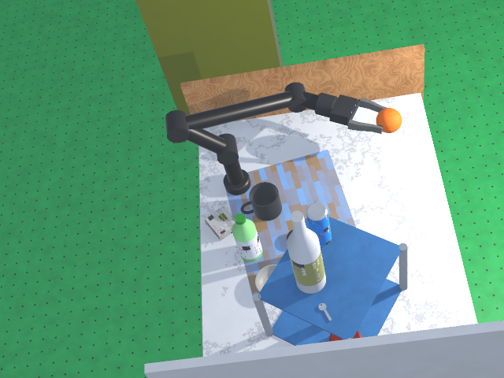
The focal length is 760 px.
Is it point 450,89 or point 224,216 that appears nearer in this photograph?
point 224,216

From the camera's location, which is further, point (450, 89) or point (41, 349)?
point (450, 89)

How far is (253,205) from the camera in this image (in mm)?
2279

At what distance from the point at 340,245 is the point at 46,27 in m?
2.79

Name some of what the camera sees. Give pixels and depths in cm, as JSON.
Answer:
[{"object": "bottle", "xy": [305, 256], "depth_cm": 175.4}]

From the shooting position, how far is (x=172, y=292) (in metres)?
3.11

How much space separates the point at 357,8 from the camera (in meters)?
3.87

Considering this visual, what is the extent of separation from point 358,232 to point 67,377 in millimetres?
1538

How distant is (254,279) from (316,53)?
1.81 metres

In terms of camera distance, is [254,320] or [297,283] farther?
[254,320]

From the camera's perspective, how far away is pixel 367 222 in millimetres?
2254

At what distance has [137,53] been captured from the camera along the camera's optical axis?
12.949ft

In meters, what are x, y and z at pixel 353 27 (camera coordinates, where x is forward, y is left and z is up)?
(3.792, -0.503, 0.801)

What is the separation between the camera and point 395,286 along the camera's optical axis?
2.12 meters

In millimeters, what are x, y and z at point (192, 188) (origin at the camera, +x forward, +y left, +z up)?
(3393, 265, 2)

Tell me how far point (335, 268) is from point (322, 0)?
7.655ft

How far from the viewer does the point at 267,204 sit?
2.35 metres

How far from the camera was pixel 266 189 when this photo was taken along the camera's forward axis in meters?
2.33
